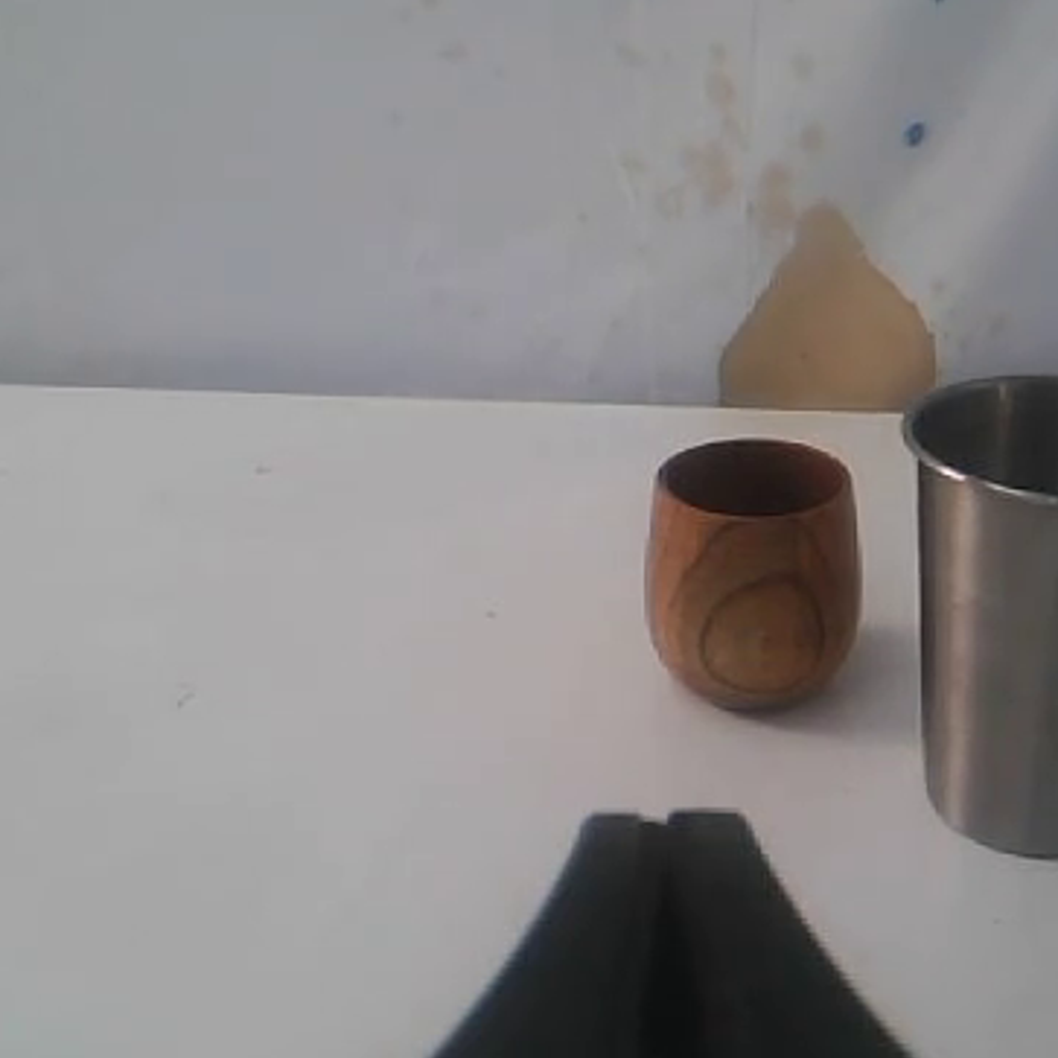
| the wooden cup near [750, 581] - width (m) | 0.070 |
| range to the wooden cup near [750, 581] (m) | 0.460 |
